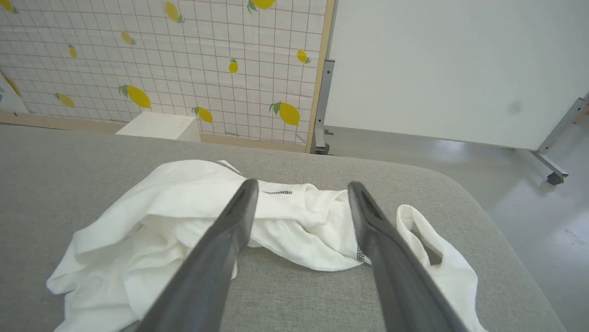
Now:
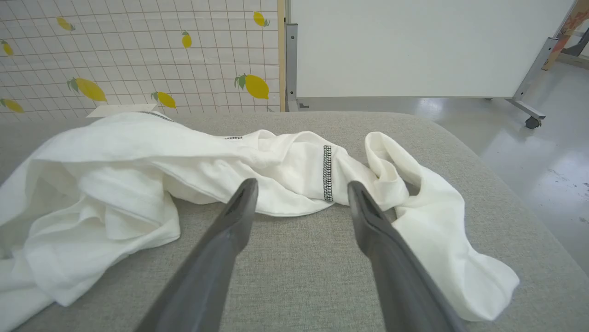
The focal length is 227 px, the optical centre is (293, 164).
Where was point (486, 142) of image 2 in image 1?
[505, 194]
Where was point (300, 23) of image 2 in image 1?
[337, 61]
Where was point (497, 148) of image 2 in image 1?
[516, 202]
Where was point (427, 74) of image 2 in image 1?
[453, 119]
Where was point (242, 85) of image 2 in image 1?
[276, 111]
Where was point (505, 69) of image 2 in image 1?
[532, 123]
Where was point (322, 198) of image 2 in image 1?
[354, 257]
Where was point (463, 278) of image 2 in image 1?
out of view
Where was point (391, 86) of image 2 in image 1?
[416, 126]
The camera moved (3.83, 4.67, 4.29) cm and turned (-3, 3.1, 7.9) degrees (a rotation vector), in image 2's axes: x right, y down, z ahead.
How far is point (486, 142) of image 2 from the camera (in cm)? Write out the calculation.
Same point in image 1: (505, 194)
Lens distortion: too large to triangulate
Estimated depth ≈ 92.0 cm
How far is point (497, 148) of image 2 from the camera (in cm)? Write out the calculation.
Same point in image 1: (516, 202)
Lens distortion: too large to triangulate
Estimated depth ≈ 89.3 cm
